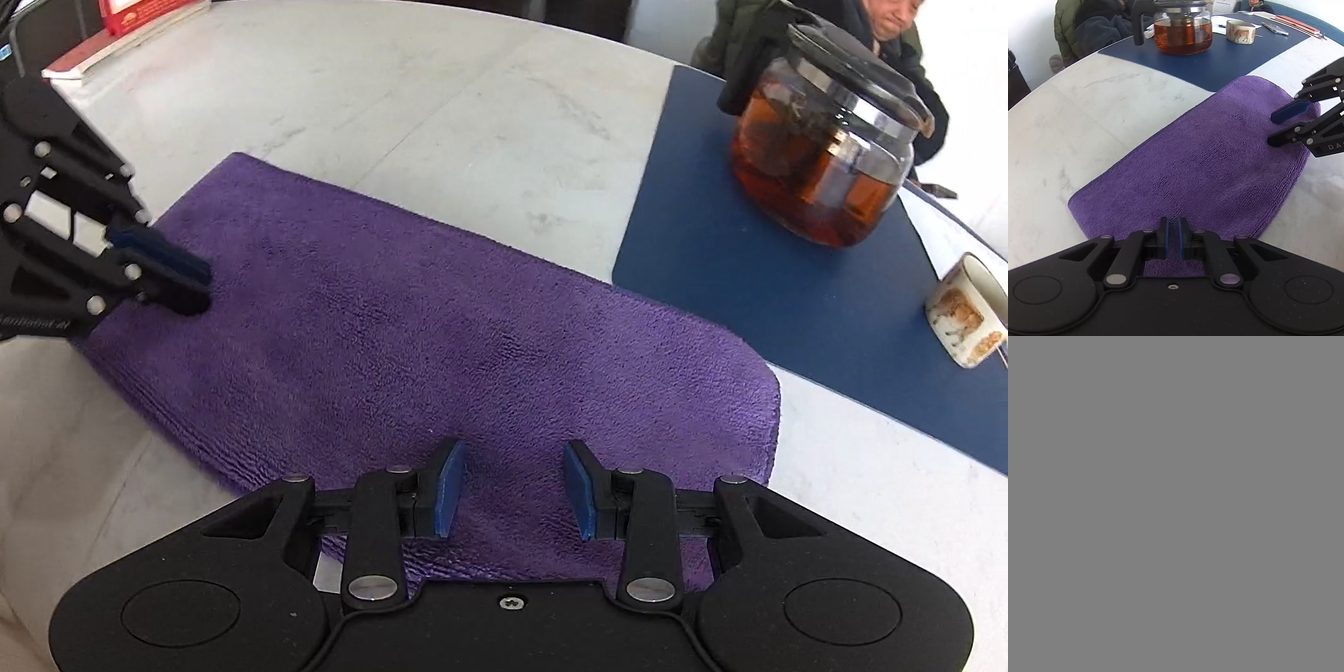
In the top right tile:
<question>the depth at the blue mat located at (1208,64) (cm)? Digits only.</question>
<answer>32.6</answer>
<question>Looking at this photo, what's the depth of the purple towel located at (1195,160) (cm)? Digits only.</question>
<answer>19.5</answer>
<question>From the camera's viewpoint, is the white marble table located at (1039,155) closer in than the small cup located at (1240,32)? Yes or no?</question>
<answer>yes</answer>
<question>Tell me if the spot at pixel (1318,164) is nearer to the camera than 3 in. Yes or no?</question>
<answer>no</answer>
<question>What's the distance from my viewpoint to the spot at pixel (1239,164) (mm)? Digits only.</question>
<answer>191</answer>
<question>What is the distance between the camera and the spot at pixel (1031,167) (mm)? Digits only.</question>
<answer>212</answer>
